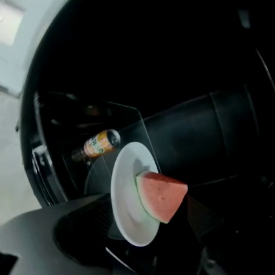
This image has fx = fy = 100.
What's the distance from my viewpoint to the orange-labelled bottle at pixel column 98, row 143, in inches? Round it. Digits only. 11
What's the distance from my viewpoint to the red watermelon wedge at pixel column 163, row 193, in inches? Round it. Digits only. 4
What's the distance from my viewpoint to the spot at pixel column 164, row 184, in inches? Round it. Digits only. 4
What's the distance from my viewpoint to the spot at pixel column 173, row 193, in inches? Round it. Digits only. 4
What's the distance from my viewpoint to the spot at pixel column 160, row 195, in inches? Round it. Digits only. 4
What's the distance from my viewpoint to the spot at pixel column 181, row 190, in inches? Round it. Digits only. 4
